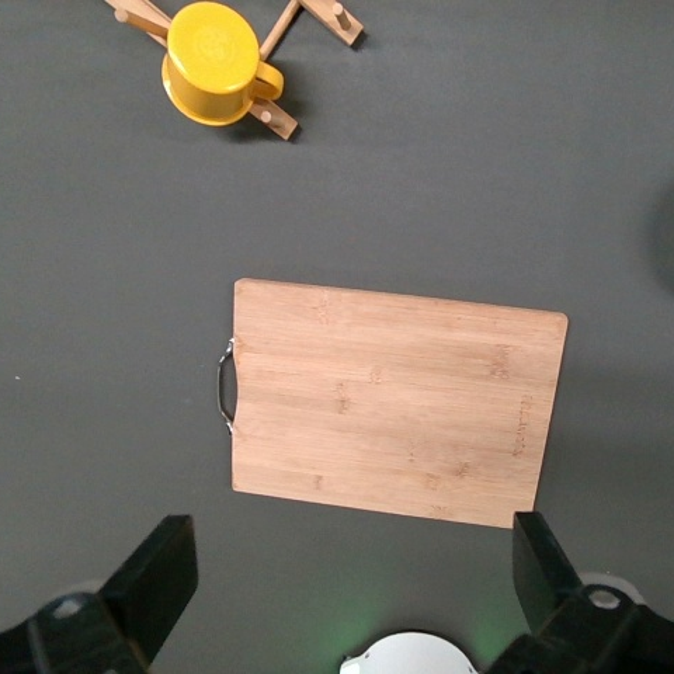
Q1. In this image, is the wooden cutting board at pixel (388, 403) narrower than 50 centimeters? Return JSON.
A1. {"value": true}

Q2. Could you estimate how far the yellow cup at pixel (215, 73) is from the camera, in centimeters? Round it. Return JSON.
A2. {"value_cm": 41}

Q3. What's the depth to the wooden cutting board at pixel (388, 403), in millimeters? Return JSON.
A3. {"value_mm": 562}

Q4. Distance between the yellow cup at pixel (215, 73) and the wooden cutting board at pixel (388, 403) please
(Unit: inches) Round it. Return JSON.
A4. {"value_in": 13}

